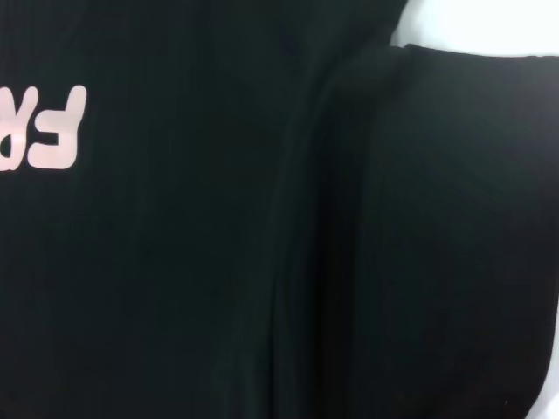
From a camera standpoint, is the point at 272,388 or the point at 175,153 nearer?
the point at 272,388

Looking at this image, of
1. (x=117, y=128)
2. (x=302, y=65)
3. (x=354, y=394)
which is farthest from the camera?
(x=117, y=128)

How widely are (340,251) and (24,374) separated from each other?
6.91 inches

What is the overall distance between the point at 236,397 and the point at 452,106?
5.71 inches

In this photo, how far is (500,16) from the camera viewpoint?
0.681 feet

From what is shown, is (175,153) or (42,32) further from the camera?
(42,32)

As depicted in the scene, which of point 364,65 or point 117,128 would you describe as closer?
point 364,65

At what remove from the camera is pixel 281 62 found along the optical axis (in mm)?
241

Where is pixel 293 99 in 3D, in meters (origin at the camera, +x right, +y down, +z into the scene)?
(0.004, -0.050, 0.235)

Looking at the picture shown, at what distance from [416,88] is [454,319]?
0.297 ft

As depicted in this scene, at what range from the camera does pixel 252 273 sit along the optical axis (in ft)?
0.737

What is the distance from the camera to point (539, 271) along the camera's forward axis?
0.609ft

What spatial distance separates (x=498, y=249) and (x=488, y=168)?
0.030 meters

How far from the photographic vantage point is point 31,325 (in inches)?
10.75

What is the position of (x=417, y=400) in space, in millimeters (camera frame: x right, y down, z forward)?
(48, 69, 194)

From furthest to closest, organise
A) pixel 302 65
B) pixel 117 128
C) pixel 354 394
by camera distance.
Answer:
pixel 117 128
pixel 302 65
pixel 354 394

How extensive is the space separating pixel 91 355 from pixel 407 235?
0.160 metres

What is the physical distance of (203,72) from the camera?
0.847 feet

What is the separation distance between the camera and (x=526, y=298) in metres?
0.186

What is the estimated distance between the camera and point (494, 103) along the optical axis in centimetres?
20.1

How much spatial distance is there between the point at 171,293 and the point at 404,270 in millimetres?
107

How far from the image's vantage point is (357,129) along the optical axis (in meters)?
0.217

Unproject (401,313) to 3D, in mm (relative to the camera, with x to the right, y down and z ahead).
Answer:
(44, 39, 201)
